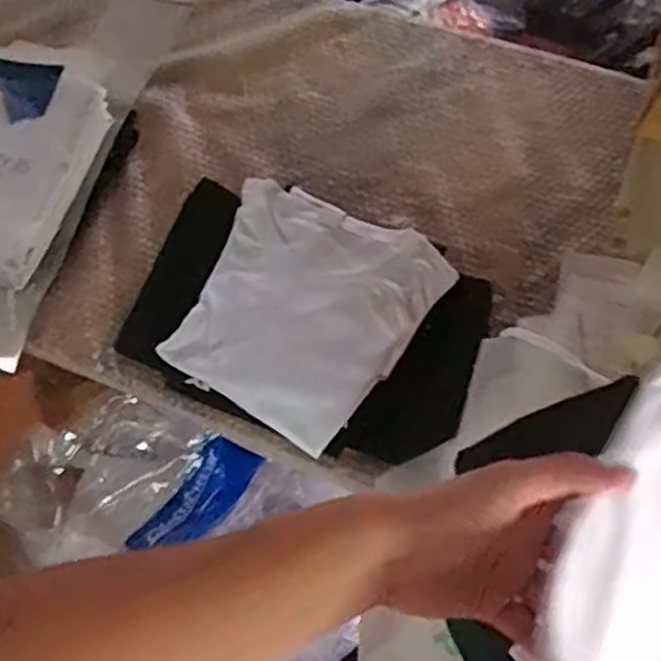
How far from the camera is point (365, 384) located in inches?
30.13

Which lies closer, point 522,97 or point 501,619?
point 501,619

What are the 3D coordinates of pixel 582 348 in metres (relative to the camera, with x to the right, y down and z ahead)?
(0.245, 0.018, 0.725)

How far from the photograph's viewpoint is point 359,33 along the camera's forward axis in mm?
1036

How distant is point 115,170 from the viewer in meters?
0.959

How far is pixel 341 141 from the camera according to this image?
0.965 m

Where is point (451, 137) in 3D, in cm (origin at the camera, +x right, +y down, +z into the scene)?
(15.8, -25.3, 96.2)

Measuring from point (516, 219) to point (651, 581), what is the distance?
0.610 meters

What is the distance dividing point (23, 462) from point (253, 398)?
473mm

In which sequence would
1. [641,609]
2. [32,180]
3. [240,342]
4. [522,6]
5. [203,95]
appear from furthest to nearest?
1. [522,6]
2. [203,95]
3. [32,180]
4. [240,342]
5. [641,609]

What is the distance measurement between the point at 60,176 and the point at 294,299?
0.350 m

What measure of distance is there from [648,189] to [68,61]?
2.470 ft

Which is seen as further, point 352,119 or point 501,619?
point 352,119

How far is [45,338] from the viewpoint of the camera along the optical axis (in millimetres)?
872

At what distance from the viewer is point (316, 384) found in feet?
2.508

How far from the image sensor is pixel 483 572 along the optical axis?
1.262ft

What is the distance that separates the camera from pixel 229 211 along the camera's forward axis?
86.6 cm

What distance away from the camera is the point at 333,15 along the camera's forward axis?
1.063 meters

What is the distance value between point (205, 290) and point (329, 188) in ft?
0.725

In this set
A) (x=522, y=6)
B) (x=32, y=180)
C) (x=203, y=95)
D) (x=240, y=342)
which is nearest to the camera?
(x=240, y=342)

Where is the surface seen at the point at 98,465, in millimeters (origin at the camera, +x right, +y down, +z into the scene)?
(-330, 192, 1040)

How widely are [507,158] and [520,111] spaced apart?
7.1 centimetres

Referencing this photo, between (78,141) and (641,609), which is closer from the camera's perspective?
(641,609)
